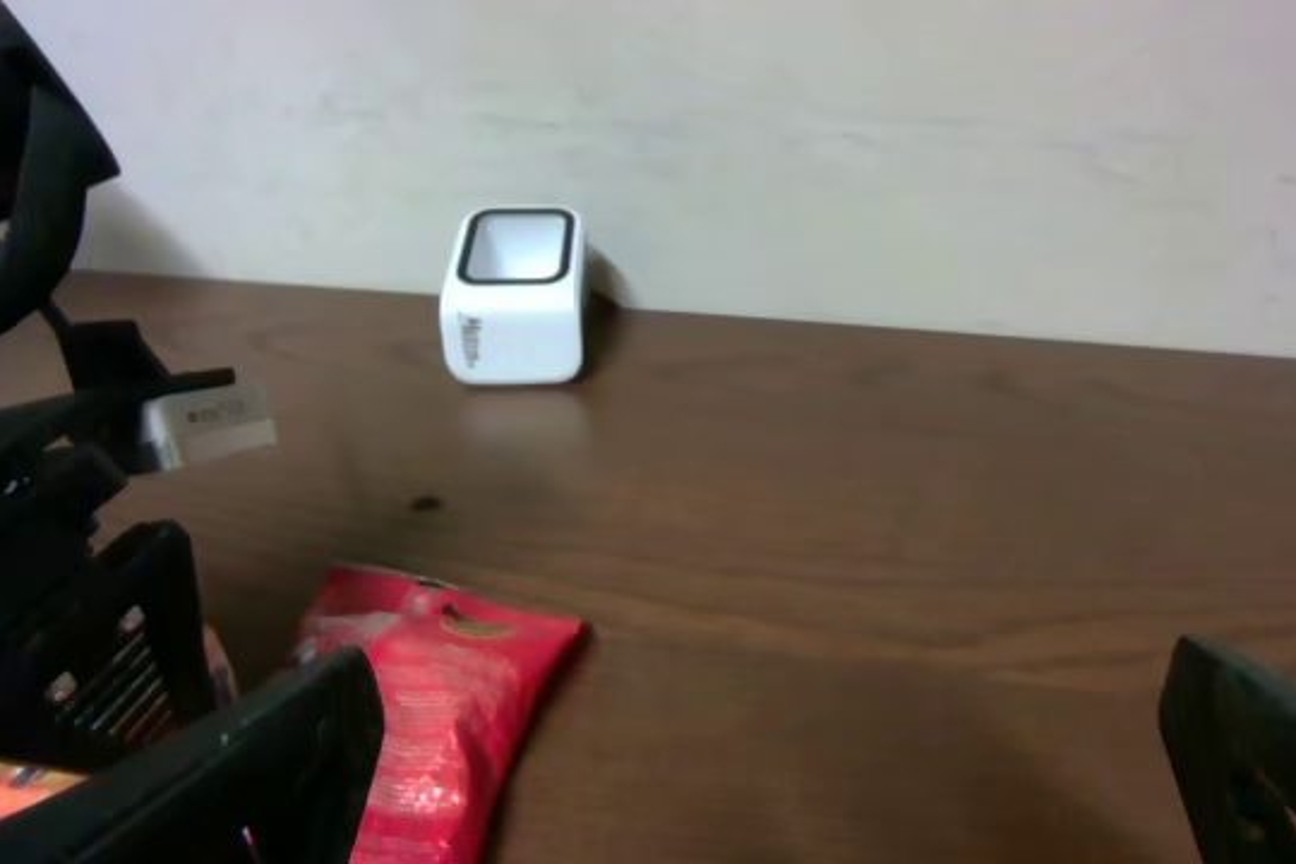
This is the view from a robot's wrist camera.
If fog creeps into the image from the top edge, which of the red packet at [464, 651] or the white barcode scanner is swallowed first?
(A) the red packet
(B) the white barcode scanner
(B) the white barcode scanner
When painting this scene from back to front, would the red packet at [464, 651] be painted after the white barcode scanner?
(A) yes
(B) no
(A) yes
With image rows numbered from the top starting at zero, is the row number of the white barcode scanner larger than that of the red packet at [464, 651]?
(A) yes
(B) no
(B) no
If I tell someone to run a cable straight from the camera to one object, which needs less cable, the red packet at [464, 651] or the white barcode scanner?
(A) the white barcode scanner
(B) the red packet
(B) the red packet
